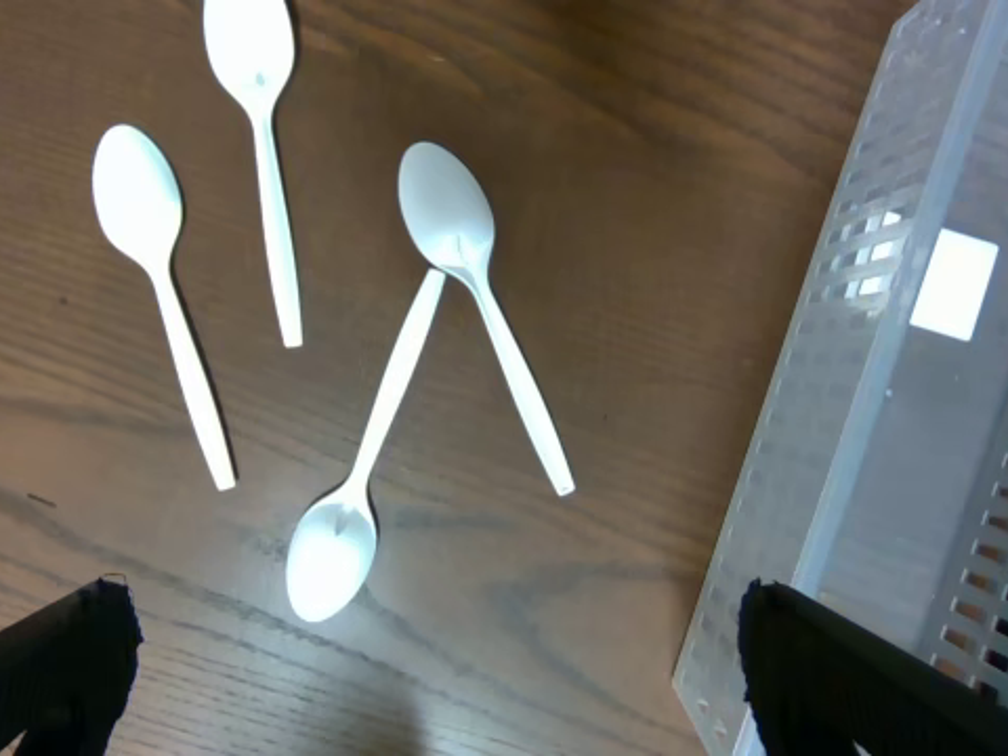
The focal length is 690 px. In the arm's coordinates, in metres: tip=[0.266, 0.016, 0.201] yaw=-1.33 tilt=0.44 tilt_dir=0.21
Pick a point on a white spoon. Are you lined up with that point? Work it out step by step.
White spoon: pixel (139, 206)
Where the gripper would land: (419, 448)
Gap right in the picture: about -0.125 m
Gap up in the picture: about 0.105 m
Picture right, in the arm's axes = (cos(yaw), sin(yaw)) = (cos(-1.33), sin(-1.33)) = (0.238, -0.971)
Picture up, in the arm's axes = (-sin(yaw), cos(yaw)) = (0.971, 0.238)
Move = gap right * picture right + gap up * picture up = -0.125 * (0.238, -0.971) + 0.105 * (0.971, 0.238) = (0.072, 0.146) m
New position = tip + move = (0.266, 0.016) + (0.072, 0.146) = (0.338, 0.162) m
Distance to move = sqrt(0.072^2 + 0.146^2) = 0.163 m
Lined up (within 0.02 m)? 0.163 >= 0.02, so no
